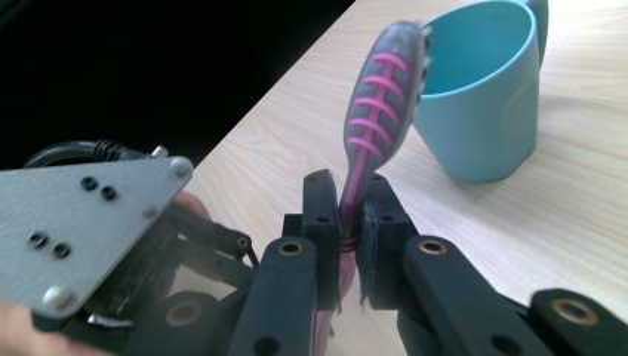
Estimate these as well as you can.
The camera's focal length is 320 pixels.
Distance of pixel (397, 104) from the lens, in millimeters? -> 79 mm
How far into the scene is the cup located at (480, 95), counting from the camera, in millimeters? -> 173 mm
